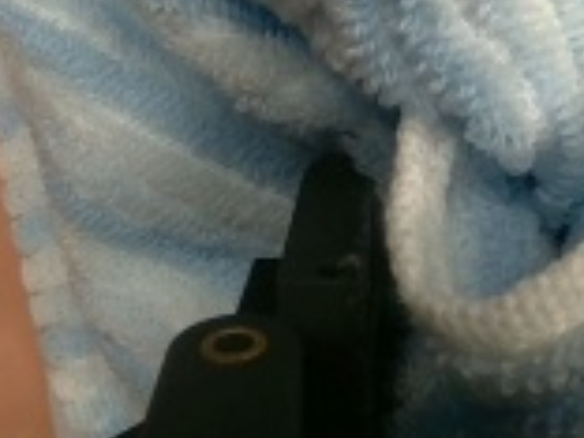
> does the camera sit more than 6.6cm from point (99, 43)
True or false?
true
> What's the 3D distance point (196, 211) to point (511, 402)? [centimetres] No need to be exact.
roughly 5cm
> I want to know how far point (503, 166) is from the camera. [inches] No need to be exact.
roughly 3in
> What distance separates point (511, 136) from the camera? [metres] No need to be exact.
roughly 0.08m
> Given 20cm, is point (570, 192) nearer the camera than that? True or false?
true
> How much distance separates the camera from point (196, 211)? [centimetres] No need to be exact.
roughly 10cm
